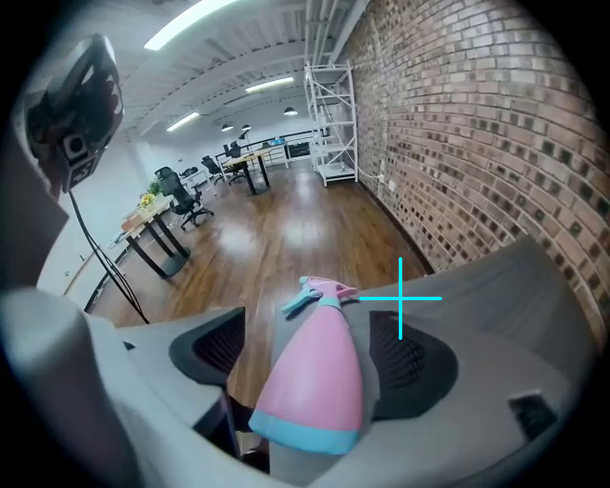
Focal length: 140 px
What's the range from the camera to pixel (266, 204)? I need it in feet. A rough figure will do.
around 8 ft
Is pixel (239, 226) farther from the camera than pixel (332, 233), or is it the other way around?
pixel (239, 226)
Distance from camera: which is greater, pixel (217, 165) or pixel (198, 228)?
pixel (217, 165)
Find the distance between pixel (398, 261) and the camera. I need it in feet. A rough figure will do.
around 4 ft
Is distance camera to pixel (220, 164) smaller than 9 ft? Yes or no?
no
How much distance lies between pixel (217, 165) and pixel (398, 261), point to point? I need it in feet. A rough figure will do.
around 19 ft
